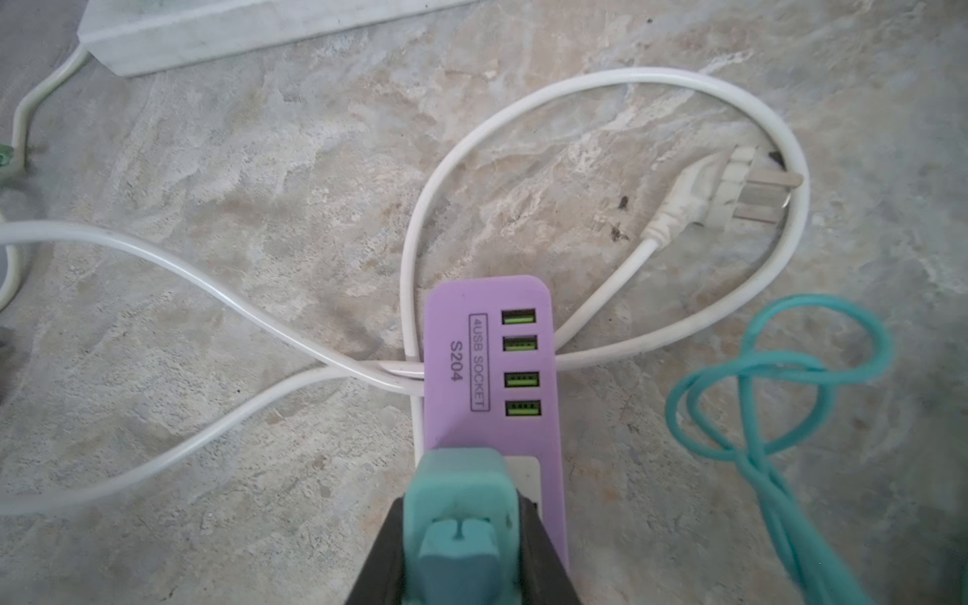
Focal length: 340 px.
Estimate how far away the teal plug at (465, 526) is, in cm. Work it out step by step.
Actual size ≈ 2.7 cm
Opposite edges: (403, 526), (520, 526)
Size in the image = 520 - 403 = 117 px
Distance from the camera = focal length * actual size / size in the image = 340 * 2.7 / 117 = 7.8 cm
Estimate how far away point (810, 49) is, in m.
0.189
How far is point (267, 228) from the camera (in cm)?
21.1
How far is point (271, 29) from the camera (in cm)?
24.2
